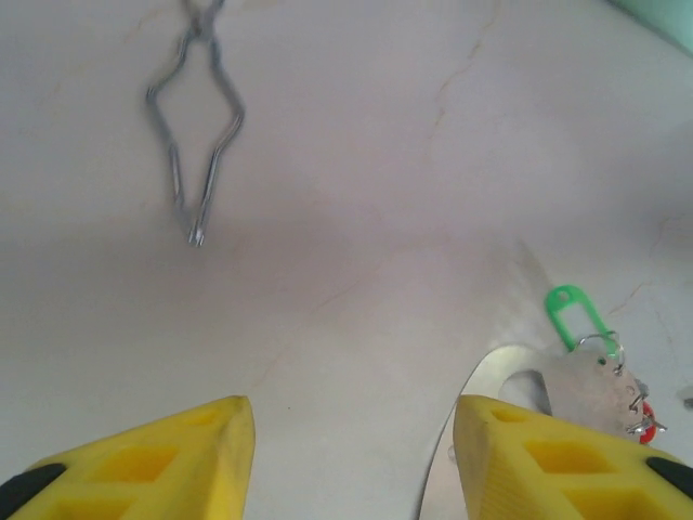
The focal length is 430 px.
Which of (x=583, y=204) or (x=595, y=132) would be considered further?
(x=595, y=132)

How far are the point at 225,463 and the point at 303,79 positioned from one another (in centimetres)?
19.7

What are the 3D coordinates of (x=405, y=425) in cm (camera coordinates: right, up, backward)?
(2.6, -7.3, -18.7)

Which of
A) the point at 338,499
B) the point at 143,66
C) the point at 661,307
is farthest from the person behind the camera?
the point at 661,307

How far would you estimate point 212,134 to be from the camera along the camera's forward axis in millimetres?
199

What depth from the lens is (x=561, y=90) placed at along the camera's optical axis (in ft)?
0.922

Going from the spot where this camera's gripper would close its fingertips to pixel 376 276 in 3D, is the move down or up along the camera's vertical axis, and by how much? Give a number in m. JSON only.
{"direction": "up", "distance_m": 0.027}

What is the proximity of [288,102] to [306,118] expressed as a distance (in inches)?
0.49

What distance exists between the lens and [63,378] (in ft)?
0.507

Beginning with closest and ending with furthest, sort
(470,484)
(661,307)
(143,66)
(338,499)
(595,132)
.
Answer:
(470,484) → (338,499) → (143,66) → (661,307) → (595,132)

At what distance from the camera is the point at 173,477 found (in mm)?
61

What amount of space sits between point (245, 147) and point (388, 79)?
94mm

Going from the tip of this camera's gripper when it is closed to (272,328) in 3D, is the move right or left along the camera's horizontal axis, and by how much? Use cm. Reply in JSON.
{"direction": "left", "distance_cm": 3.3}

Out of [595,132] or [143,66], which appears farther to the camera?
[595,132]

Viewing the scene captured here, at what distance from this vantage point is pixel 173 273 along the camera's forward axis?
17.6cm

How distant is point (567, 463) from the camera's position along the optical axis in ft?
0.233

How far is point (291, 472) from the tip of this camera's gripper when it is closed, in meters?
0.093

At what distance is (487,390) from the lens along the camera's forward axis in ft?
0.666

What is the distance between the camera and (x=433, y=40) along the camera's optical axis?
259 mm

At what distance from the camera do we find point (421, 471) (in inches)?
7.21

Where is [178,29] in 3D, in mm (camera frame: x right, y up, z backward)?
(-84, 114, -209)

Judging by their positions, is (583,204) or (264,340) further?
(583,204)

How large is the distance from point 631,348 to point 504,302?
8.5 centimetres

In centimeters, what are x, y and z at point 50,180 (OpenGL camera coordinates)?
(-12.1, 3.2, -17.2)

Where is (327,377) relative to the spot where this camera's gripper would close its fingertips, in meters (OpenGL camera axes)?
(-0.010, -0.016, -0.089)

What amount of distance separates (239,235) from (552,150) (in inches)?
7.81

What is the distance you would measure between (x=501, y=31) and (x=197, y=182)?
0.737 feet
